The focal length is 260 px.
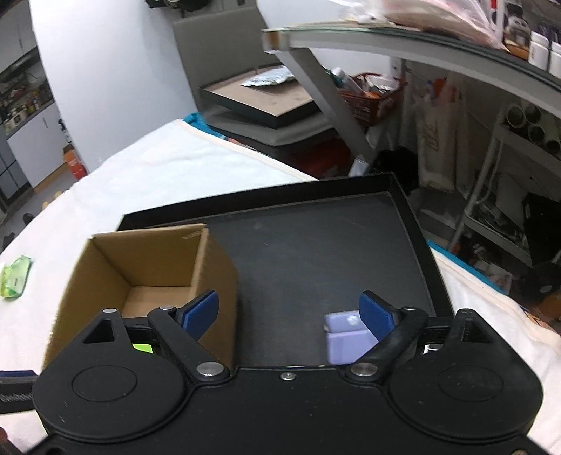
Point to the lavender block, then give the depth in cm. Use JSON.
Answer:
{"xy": [345, 338], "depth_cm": 18.3}

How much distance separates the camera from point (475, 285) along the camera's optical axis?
218mm

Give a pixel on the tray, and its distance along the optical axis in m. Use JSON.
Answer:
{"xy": [316, 252], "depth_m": 0.287}

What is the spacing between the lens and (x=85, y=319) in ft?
0.608

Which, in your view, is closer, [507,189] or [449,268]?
[449,268]

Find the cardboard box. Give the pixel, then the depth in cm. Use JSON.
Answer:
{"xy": [217, 273], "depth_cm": 20.6}

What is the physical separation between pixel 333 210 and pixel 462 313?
0.250 m

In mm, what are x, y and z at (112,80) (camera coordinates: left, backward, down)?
(984, -1031, -842)

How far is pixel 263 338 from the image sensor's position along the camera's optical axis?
0.229m

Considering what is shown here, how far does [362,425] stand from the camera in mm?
38

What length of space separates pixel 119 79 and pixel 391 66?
1.391m

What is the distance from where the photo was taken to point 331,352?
0.181 m

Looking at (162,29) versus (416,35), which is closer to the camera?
(416,35)

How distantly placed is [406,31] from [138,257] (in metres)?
0.367

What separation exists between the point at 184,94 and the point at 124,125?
424 millimetres

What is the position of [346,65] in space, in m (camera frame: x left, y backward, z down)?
(-0.179, -0.674, -0.509)

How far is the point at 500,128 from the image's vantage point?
33.3cm

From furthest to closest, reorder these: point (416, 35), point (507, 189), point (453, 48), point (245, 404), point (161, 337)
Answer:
point (507, 189)
point (416, 35)
point (453, 48)
point (161, 337)
point (245, 404)

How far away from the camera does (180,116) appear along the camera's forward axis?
144.5 centimetres

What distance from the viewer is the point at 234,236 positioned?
31.8cm

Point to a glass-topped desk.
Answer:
[421,42]
